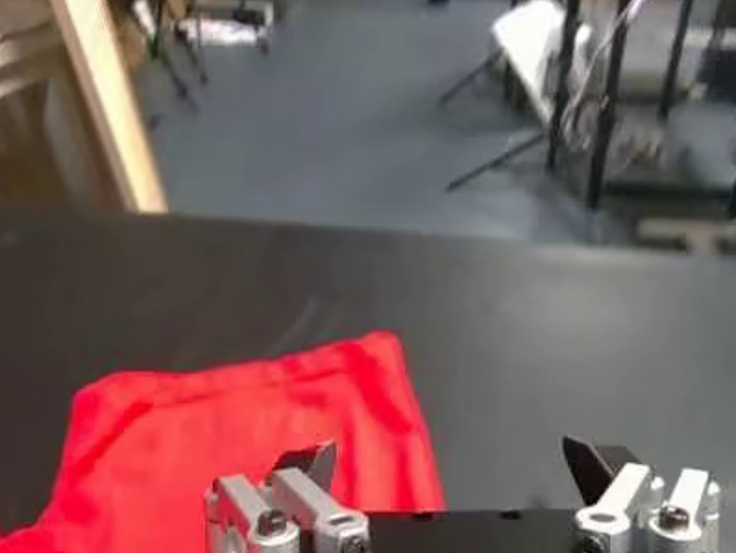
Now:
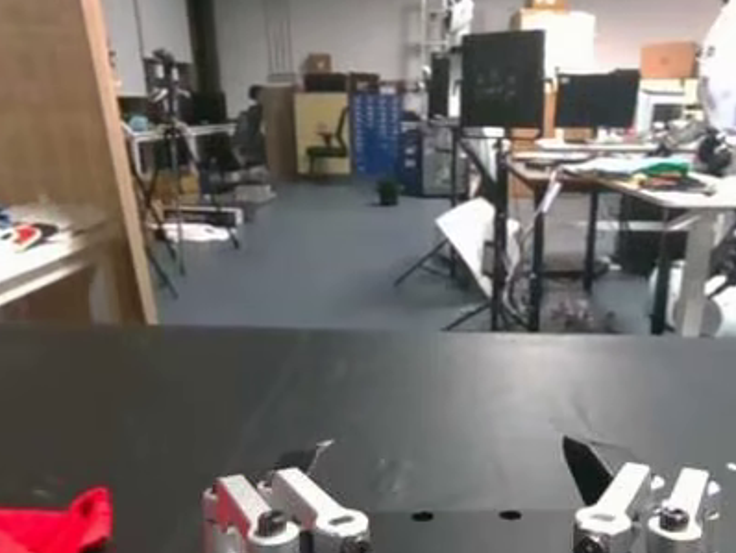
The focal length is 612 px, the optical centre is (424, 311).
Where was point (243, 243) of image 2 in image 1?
[271, 47]
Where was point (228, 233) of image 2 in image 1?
[255, 35]
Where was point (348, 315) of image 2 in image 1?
[386, 138]
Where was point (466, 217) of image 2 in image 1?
[529, 21]
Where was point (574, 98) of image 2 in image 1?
out of view
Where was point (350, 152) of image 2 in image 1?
out of view
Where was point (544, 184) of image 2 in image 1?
out of view
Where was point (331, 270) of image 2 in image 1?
[369, 83]
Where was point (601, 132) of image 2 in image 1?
out of view
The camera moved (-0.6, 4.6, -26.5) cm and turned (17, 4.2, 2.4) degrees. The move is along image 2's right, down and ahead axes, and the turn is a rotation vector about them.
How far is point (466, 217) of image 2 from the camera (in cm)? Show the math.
Same point in image 1: (529, 21)
Lens distortion: small
Without the rotation = (529, 21) rotated by (-17, -4.2, -2.4) degrees = (469, 220)
Parallax in x = 469 - 466 = 3 px, too small to triangulate
Estimated depth ~ 329.9 cm
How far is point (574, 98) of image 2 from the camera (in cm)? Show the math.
Same point in image 1: out of view, so can't triangulate
Estimated depth ~ 354.0 cm
